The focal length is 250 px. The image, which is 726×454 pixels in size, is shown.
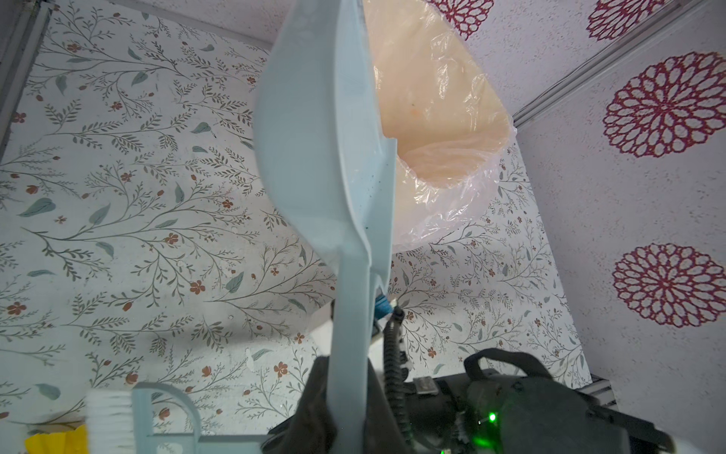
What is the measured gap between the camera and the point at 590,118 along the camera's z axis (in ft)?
2.289

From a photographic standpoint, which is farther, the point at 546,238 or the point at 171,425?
the point at 546,238

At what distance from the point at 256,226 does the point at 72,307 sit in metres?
0.235

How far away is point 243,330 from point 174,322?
8.9 centimetres

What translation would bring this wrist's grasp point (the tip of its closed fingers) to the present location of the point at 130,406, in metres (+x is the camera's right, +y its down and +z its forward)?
(-0.168, 0.085, 0.110)

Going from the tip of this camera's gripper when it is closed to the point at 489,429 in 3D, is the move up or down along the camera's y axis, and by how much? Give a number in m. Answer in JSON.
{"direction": "down", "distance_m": 0.066}

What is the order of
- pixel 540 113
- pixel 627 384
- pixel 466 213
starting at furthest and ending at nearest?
pixel 540 113, pixel 627 384, pixel 466 213

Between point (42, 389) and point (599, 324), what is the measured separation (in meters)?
1.080

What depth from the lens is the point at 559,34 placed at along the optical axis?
61.3 cm

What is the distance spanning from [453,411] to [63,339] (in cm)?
42.4

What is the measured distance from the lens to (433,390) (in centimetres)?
21.3

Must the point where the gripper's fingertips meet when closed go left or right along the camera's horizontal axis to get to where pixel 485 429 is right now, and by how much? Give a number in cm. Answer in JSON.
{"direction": "right", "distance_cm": 9.2}

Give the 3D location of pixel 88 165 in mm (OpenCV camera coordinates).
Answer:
(-353, -78, 356)

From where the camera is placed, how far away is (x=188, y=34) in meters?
0.480

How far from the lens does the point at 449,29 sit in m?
0.314

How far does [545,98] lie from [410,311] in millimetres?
774

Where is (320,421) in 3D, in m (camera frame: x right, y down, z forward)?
(-0.005, 0.048, 0.067)

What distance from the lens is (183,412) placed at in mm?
319

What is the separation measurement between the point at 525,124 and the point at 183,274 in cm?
103.8

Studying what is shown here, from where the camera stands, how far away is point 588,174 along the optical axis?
2.293 ft

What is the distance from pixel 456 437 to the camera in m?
0.190

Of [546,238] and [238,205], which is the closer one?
[238,205]

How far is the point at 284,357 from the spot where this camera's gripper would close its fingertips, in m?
0.327

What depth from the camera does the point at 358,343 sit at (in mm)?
74

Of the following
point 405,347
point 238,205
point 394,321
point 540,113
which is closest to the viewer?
point 394,321

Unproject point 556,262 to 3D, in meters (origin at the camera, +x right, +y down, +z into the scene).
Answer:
(0.643, 0.104, 0.759)

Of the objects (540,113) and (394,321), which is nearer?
(394,321)
